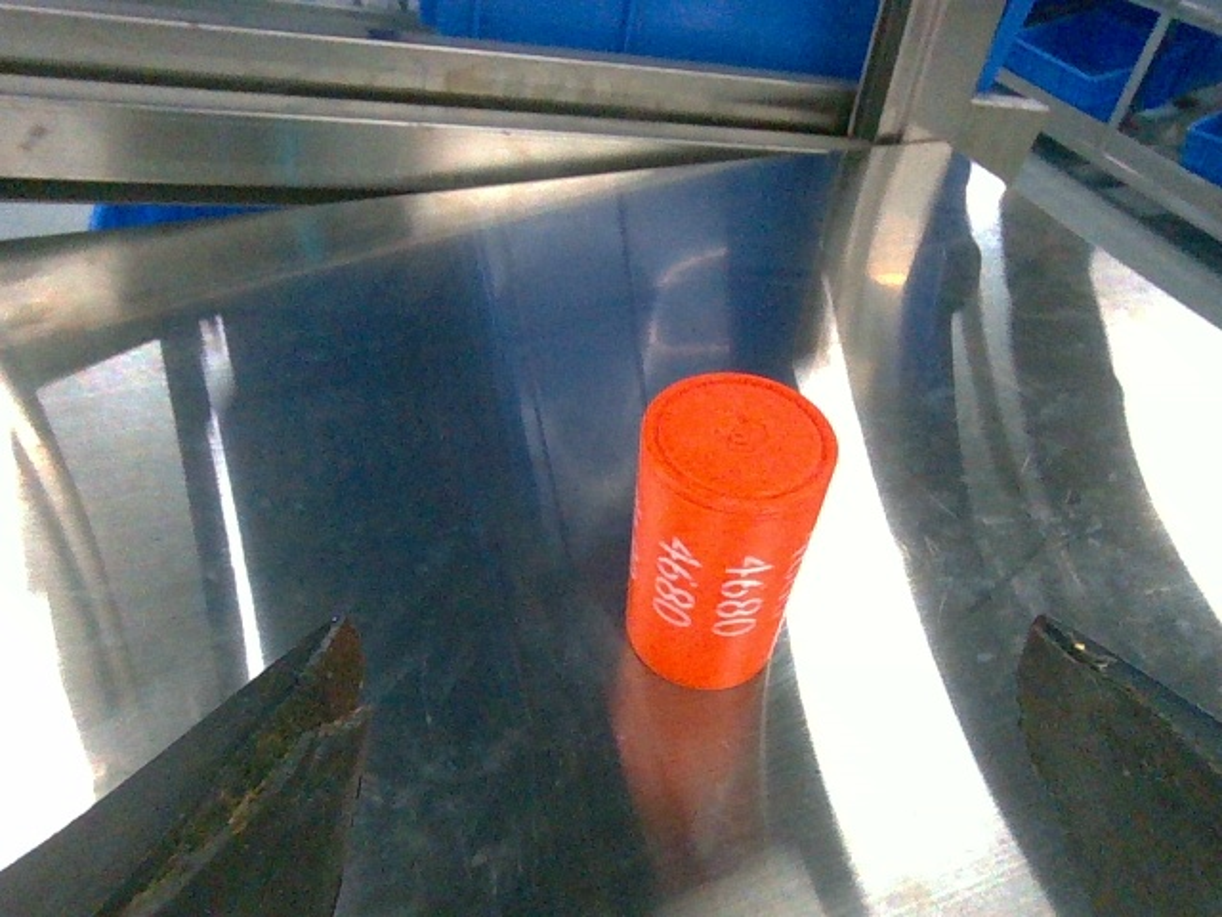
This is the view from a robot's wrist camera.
Taking its longest dimension, the orange capacitor located at column 736, row 449 measures about 95 mm.
The orange capacitor located at column 736, row 449 has a width of 46 mm.
The range from the camera to the orange capacitor located at column 736, row 449 is 195 mm.
